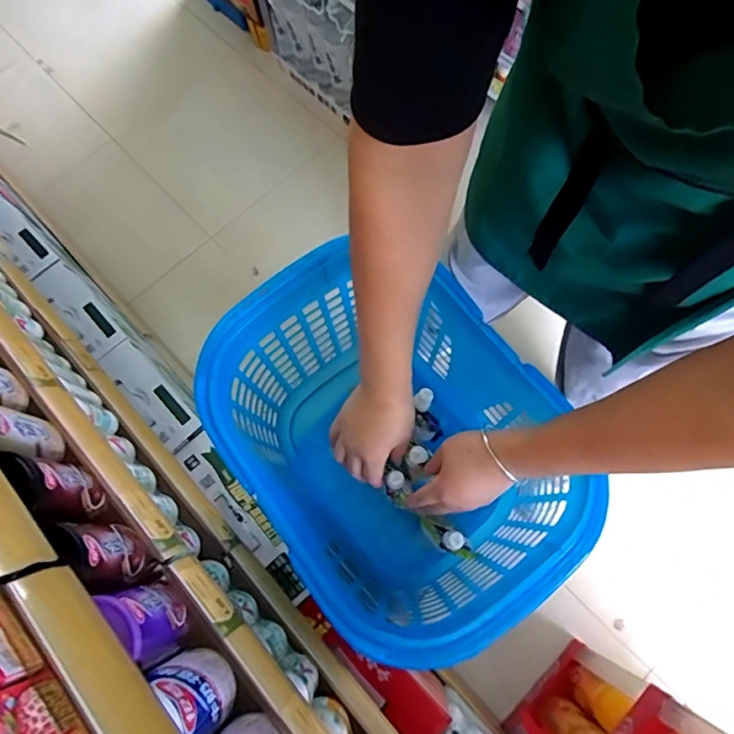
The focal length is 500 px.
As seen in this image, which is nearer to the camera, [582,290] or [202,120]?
[582,290]

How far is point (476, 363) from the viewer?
0.614 meters

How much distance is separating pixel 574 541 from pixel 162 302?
3.992ft

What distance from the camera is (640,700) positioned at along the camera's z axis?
0.760m

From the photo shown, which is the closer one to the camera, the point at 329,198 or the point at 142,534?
the point at 142,534

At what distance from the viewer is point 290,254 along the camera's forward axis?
4.964 ft

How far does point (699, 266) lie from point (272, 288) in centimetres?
44.7

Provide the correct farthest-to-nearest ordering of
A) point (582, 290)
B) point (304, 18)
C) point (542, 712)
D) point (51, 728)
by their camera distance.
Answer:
1. point (304, 18)
2. point (542, 712)
3. point (582, 290)
4. point (51, 728)

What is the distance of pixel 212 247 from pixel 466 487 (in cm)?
117.7

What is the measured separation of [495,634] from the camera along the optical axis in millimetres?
449

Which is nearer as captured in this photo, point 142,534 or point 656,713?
point 142,534

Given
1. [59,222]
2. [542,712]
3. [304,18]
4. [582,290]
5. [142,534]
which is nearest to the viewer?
[142,534]

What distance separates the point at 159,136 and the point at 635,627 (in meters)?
2.279

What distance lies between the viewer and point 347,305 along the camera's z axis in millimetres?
660

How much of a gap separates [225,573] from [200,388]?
24.1cm

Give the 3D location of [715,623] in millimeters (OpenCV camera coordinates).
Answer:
(1027, 754, 1468)

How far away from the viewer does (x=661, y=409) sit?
0.355 meters

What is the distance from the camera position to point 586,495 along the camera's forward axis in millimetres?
489

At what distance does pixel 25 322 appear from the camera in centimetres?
68.9

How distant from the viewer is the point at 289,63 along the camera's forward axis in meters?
1.592

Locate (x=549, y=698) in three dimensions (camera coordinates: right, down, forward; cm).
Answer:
(38.1, 69.2, 104.3)

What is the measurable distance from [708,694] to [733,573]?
0.395 metres

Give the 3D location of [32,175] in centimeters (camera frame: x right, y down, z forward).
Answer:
(-103.3, -59.1, 154.0)
